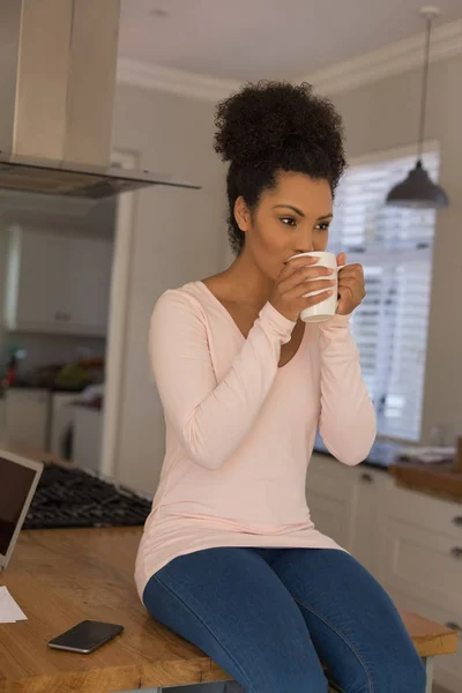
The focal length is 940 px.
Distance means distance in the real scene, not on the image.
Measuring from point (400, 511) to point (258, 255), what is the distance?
199 centimetres

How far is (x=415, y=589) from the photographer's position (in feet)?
10.8

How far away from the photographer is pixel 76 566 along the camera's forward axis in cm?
191

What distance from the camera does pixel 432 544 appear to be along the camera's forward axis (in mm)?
3223

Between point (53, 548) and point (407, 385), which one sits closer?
point (53, 548)

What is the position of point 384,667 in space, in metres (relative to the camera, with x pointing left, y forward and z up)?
(-0.22, 1.38, -0.47)

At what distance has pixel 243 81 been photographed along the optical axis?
5.23 metres

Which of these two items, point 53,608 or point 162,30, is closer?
point 53,608

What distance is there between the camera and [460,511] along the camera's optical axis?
3.12m

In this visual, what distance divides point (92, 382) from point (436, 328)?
14.1 ft

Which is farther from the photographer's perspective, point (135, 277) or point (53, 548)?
point (135, 277)

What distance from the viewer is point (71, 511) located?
2.37 metres

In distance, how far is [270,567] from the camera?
154 centimetres

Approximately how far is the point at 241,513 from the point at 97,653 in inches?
12.6

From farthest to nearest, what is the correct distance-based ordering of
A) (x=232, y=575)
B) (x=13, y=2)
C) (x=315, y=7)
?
(x=315, y=7) > (x=13, y=2) > (x=232, y=575)

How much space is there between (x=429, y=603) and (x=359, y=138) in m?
2.45

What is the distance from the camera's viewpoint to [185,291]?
164 centimetres

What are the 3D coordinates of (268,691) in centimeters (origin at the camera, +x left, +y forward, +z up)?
(-5, 129, -47)

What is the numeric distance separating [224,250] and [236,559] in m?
4.09

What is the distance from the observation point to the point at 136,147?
514 centimetres

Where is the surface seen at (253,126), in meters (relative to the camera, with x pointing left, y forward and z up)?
(-0.04, 1.64, 0.38)

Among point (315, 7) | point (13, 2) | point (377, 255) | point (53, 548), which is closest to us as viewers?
point (53, 548)

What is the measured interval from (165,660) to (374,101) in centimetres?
375
